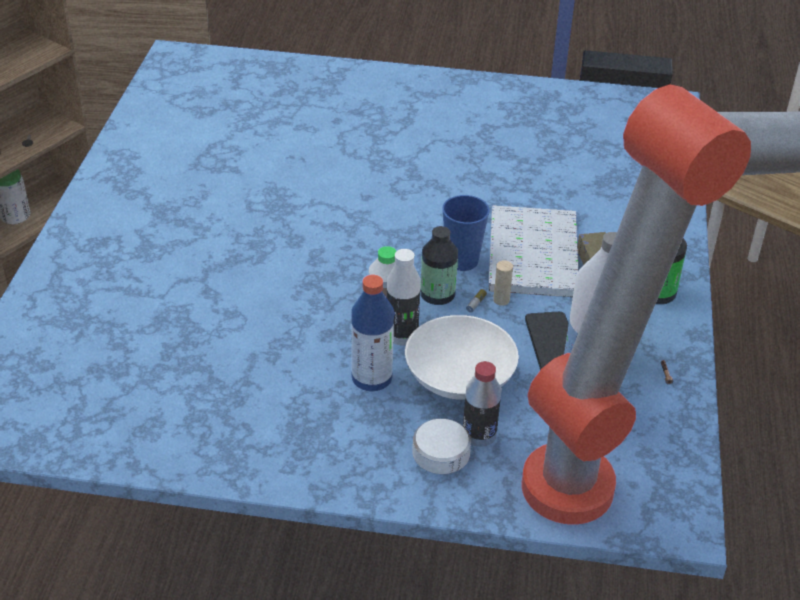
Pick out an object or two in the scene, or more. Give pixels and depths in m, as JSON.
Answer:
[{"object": "phone", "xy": [547, 335], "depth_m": 2.025}, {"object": "bottle", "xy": [439, 268], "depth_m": 2.035}]

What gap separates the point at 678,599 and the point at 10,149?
6.232 feet

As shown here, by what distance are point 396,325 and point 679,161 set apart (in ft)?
2.28

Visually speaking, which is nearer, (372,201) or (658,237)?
(658,237)

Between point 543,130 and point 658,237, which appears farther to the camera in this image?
point 543,130

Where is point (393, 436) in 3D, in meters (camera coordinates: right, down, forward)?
(-0.010, 0.204, 1.863)

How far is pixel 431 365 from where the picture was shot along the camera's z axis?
77.61 inches

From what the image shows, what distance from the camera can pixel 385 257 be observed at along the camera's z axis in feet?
6.51

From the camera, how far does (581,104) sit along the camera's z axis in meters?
2.57

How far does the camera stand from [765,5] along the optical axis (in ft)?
15.30

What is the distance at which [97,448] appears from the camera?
1.83m

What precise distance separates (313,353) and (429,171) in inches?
21.40

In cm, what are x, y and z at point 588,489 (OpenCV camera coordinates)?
(26.4, 26.6, 174.4)

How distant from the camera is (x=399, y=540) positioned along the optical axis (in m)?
2.75

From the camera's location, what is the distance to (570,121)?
2.52 meters

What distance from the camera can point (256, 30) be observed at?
4440mm

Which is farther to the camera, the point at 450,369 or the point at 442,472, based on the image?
the point at 450,369

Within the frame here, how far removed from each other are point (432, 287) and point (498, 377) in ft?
0.70
